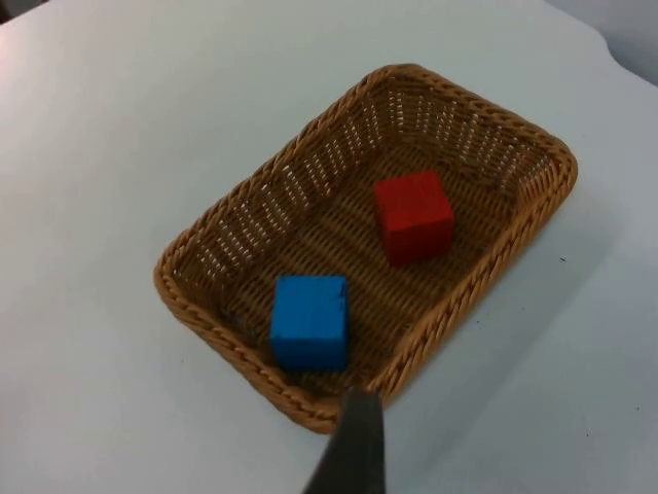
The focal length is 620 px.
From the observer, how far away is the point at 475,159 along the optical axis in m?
0.529

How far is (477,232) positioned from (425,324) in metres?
0.131

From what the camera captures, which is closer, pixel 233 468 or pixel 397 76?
pixel 233 468

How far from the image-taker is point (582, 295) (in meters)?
0.481

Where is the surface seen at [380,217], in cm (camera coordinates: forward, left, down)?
(47.5, -4.0, -3.6)

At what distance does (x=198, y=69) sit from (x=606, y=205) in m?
0.415

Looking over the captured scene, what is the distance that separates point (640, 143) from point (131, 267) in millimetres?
454

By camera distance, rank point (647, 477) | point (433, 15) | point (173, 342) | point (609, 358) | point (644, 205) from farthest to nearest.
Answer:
point (433, 15), point (644, 205), point (173, 342), point (609, 358), point (647, 477)

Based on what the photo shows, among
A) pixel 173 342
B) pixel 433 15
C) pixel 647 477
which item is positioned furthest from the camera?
pixel 433 15

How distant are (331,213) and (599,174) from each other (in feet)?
0.765

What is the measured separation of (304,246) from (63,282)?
202 millimetres

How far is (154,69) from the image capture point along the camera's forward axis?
657 millimetres

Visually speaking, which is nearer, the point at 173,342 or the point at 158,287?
the point at 158,287

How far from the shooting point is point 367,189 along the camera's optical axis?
53.6cm

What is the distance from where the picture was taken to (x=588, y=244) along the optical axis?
506mm

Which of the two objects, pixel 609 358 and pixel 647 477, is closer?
pixel 647 477

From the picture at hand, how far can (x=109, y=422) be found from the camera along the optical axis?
453 millimetres

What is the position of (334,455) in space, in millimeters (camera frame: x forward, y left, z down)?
(92, -1, 28)

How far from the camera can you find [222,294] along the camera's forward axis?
0.490 metres

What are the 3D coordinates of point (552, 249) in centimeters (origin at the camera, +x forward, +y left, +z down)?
(50.6, -18.0, -1.2)

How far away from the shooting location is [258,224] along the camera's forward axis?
1.630 feet

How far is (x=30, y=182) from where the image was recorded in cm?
58.3

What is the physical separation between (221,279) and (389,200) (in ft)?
0.472
